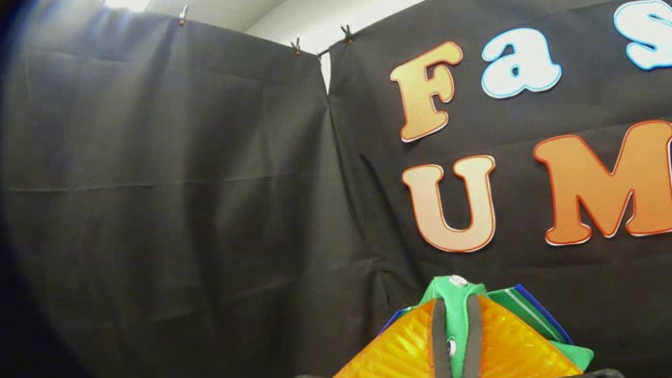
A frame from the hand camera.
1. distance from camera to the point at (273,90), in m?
1.220 m
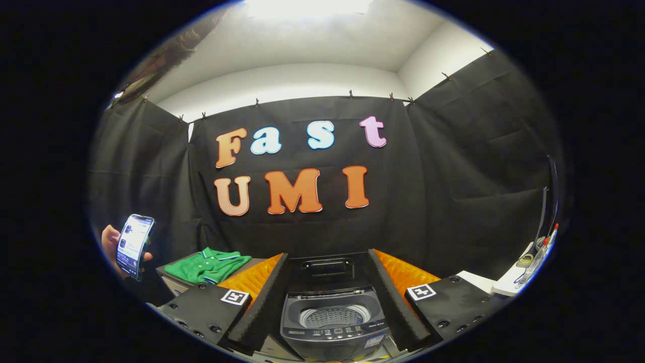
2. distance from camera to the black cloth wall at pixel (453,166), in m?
0.919 m
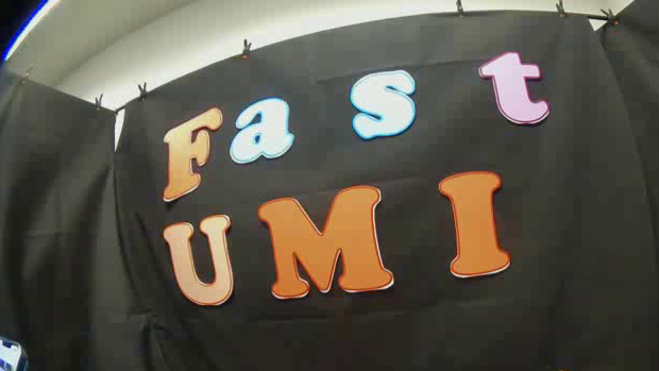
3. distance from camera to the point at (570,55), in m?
0.925 m
